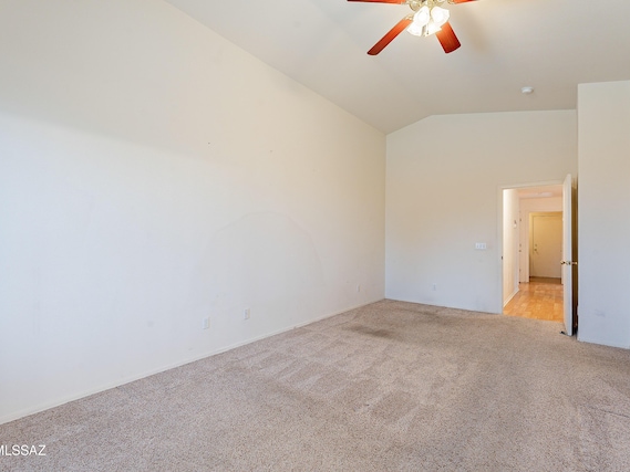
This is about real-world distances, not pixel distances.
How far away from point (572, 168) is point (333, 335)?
425 cm

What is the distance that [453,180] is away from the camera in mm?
5907

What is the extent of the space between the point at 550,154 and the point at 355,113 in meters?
3.00

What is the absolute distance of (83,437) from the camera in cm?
202

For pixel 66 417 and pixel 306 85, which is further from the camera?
pixel 306 85

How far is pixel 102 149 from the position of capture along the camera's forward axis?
2591mm

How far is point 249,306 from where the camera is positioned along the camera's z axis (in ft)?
12.6

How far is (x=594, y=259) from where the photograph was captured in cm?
396

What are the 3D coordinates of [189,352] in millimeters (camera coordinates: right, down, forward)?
(-1219, 1129, 3204)

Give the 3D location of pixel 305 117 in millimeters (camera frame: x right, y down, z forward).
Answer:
(-144, -1639, 4623)

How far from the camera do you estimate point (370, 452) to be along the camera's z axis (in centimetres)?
193

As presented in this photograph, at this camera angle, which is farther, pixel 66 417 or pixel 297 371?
pixel 297 371

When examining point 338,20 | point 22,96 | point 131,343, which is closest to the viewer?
point 22,96

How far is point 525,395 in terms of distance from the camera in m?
2.68

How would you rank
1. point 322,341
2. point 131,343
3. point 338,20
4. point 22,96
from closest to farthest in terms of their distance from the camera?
point 22,96 < point 131,343 < point 338,20 < point 322,341

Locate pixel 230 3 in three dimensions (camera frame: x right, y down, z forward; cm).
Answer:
(-76, -210, 299)

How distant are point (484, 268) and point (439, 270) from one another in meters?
0.73

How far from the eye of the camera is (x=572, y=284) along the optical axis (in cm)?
456

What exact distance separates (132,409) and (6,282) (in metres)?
1.21

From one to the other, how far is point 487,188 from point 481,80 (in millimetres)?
1948

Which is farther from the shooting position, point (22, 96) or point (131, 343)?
point (131, 343)

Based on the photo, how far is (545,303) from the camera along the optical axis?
6.45 m

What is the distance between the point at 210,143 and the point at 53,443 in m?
2.68
